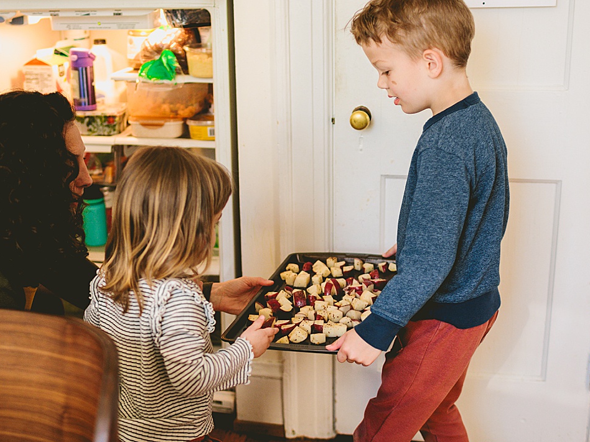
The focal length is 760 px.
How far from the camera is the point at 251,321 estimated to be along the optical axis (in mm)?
1584

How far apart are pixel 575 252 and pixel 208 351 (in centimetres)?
106

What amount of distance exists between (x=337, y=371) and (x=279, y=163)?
62 centimetres

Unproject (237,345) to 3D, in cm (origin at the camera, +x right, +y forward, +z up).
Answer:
(-11, 140, -23)

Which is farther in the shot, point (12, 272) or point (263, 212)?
point (263, 212)

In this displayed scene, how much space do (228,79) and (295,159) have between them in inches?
11.4

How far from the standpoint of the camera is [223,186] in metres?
1.40

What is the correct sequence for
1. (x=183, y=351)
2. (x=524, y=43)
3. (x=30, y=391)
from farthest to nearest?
1. (x=524, y=43)
2. (x=183, y=351)
3. (x=30, y=391)

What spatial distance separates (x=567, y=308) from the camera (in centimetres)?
204

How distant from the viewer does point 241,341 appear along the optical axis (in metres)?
1.42

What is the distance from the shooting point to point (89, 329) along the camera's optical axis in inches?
36.8

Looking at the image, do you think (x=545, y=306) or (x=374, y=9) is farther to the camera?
(x=545, y=306)

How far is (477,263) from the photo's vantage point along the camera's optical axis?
1530mm

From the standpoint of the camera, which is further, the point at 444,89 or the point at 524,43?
the point at 524,43

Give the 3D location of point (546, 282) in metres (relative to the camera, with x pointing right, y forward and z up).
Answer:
(0.65, 2.03, -0.16)

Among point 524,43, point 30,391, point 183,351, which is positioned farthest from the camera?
point 524,43

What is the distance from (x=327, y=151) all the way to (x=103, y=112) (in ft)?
2.67

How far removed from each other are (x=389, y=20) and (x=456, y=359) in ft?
2.33

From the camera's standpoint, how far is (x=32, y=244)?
1.44 m

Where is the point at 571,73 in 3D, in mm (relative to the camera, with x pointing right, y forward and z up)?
(663, 1867, 354)

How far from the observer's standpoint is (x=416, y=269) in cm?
145

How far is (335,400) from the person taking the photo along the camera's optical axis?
7.31 ft

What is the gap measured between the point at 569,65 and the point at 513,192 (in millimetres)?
335
